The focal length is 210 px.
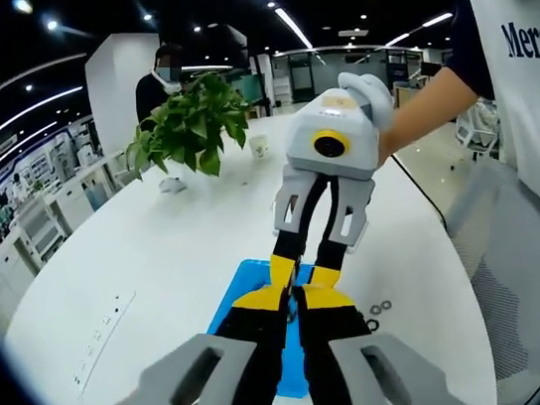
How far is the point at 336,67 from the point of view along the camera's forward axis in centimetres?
506.0

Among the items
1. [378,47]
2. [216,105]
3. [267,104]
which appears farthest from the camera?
[378,47]

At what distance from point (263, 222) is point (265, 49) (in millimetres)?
6553

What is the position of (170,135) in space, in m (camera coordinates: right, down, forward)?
(-0.265, -0.170, 0.486)

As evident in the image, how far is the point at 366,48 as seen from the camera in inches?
174.96

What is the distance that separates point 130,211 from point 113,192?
2757 mm

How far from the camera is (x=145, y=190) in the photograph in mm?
770

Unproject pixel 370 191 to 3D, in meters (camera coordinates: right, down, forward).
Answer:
(0.087, -0.009, 0.168)

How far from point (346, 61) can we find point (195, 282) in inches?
263.72

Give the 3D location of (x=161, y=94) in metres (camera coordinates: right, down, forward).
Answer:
(-0.750, -0.701, 1.137)

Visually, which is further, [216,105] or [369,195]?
[216,105]

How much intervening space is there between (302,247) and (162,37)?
4.37 meters

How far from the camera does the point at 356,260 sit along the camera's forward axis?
12.15 inches

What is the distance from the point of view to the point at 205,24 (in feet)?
9.47

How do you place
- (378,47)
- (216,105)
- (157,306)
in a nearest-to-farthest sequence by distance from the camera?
1. (157,306)
2. (216,105)
3. (378,47)

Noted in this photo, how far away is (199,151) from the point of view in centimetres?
52.8

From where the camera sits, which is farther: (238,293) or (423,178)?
(423,178)

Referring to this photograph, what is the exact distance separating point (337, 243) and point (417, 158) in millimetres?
2867

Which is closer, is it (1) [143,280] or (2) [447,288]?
(2) [447,288]

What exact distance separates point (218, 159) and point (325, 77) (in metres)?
6.26

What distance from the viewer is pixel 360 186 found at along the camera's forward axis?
172mm

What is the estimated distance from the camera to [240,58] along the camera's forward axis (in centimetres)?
156.6

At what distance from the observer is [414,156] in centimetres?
231.1
